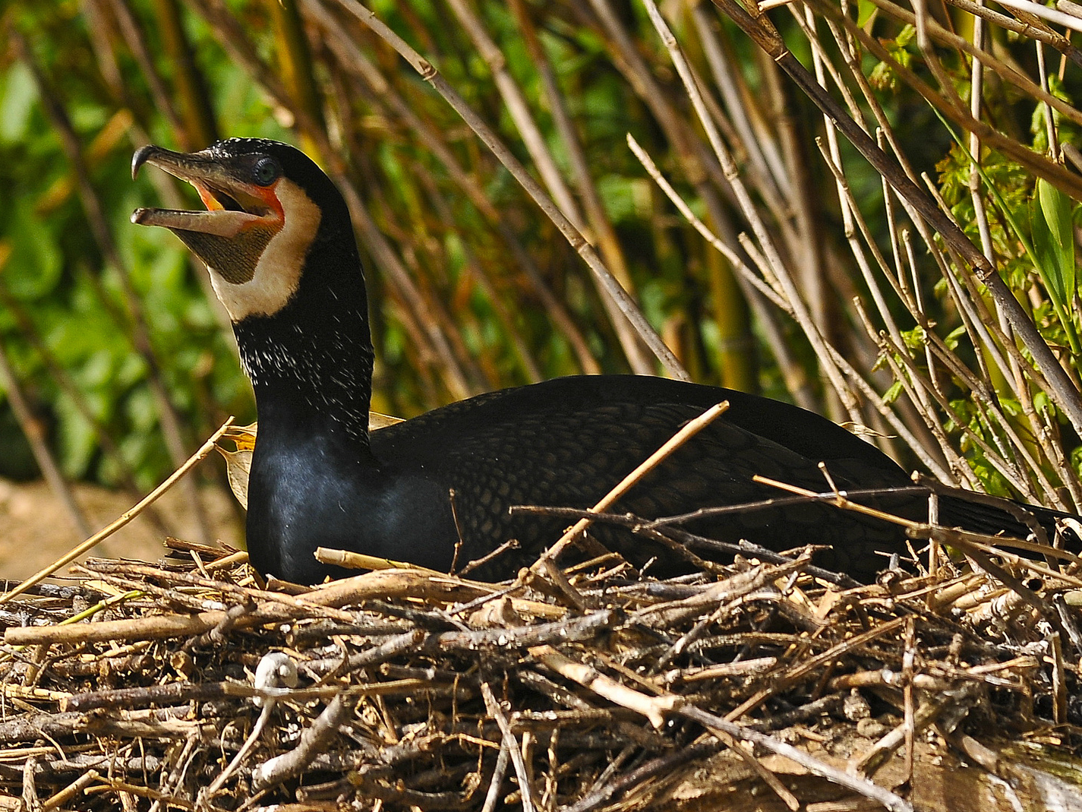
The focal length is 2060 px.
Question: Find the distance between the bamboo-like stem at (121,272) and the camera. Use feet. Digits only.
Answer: 5.1

